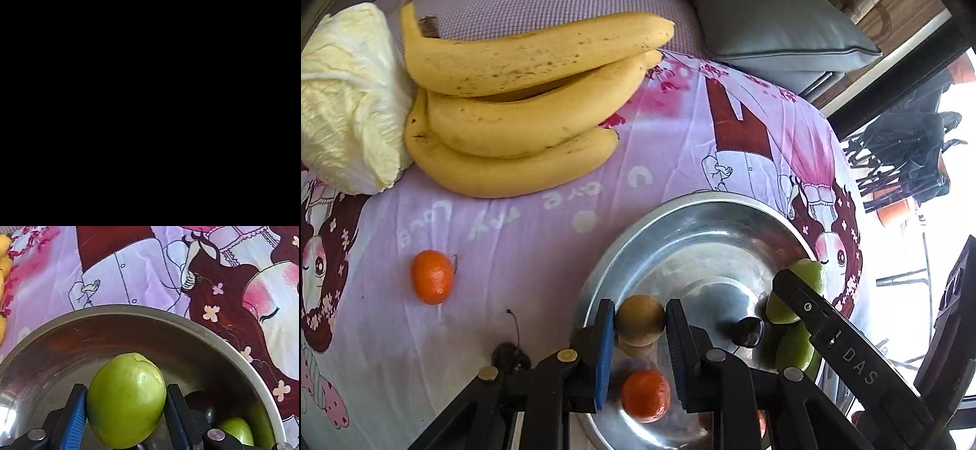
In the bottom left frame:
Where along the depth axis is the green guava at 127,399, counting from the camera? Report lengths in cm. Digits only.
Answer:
10.0
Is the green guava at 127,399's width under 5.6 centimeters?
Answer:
Yes
